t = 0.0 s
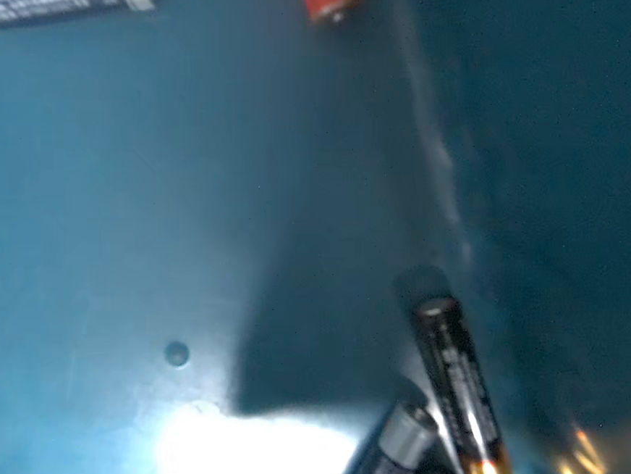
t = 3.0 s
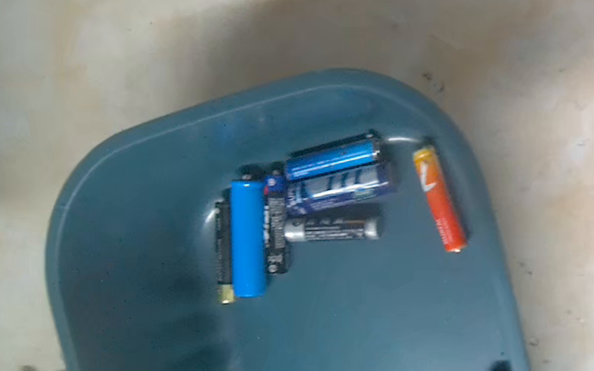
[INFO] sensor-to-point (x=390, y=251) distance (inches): 8.8
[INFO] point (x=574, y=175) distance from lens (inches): 7.4
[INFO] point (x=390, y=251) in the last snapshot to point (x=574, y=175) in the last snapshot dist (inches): 3.4
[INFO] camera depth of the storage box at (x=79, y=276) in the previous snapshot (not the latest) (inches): 4.1
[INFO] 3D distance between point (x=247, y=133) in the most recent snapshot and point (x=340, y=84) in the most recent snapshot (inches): 2.1
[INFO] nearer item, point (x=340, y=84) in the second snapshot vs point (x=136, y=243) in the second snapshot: point (x=340, y=84) in the second snapshot
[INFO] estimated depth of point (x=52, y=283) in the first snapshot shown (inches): 4.1
